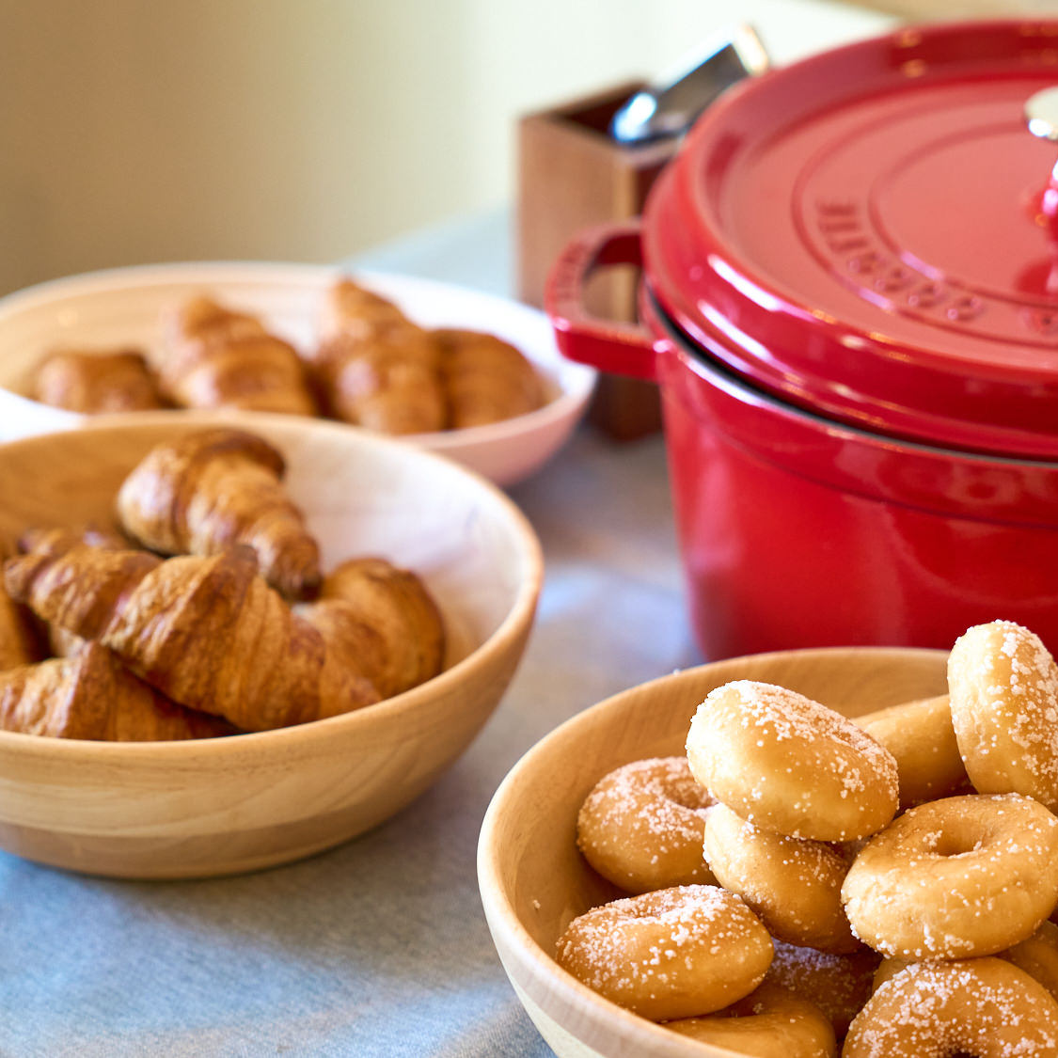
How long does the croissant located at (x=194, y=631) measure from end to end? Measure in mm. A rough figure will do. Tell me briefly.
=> Around 122mm, longest side.
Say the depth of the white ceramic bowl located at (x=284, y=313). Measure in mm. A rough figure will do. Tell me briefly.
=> Close to 1112mm.
